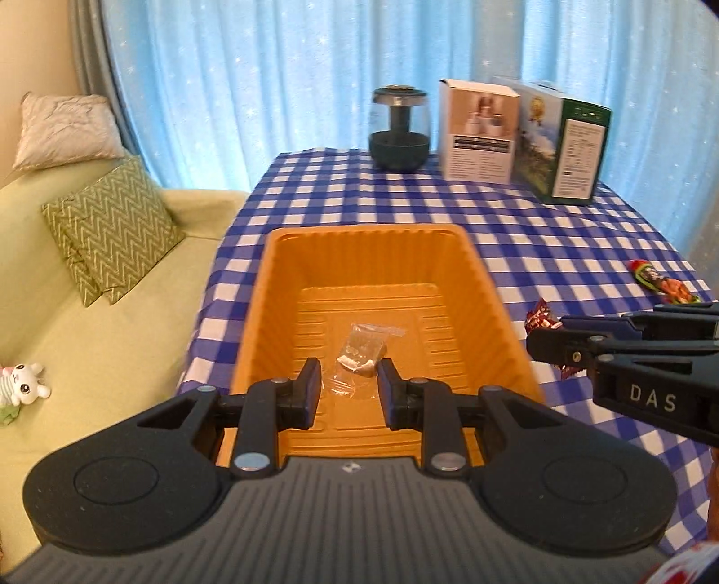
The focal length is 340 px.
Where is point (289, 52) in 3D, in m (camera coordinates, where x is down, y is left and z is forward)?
(-0.667, 0.175, 0.788)

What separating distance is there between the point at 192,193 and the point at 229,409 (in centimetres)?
116.6

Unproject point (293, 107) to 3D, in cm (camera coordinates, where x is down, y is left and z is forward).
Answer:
(-53.9, 17.3, 91.3)

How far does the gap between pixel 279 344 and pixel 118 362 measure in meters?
0.713

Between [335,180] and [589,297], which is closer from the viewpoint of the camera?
[589,297]

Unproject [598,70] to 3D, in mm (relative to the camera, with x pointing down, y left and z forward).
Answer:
(-549, -638, 545)

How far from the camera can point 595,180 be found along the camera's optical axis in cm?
50.1

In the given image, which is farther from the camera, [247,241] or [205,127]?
[205,127]

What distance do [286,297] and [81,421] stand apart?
71.5 cm

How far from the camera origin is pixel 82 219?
779mm

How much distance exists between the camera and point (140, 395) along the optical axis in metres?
0.663

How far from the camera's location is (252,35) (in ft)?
2.461

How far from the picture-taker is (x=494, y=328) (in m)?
0.262

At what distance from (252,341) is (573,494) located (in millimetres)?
237

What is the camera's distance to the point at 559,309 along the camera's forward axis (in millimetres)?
348

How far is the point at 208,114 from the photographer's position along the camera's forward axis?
99.3 centimetres

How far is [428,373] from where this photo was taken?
29.7cm

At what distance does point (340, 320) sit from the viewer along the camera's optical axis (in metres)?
0.351

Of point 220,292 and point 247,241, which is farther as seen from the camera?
point 247,241

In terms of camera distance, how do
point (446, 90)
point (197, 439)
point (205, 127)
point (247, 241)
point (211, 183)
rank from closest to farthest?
1. point (197, 439)
2. point (247, 241)
3. point (446, 90)
4. point (205, 127)
5. point (211, 183)

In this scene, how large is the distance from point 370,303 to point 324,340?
70mm

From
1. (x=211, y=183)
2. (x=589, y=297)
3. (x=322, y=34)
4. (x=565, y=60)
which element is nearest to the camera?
(x=589, y=297)

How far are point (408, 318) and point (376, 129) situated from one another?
0.431 metres
